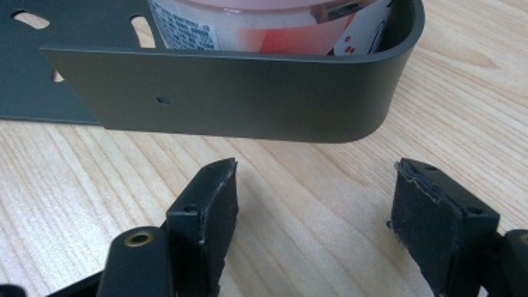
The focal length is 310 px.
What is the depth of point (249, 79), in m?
0.097
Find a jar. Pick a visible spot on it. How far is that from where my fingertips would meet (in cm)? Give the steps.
Where the fingertips would meet: pixel (309, 186), depth ≈ 11.2 cm
Jar: pixel (269, 21), depth ≈ 8.4 cm
Forward = object depth - fingertip depth = 8.4 - 11.2 = -2.8 cm
Right of the fingertips ≈ -1.3 cm
Down from the fingertips ≈ -4.7 cm
Distance = sqrt(forward^2 + right^2 + down^2) = sqrt((-2.8)^2 + (-1.3)^2 + (-4.7)^2) = 5.6 cm
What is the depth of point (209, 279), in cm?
6.7
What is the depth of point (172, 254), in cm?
6.5
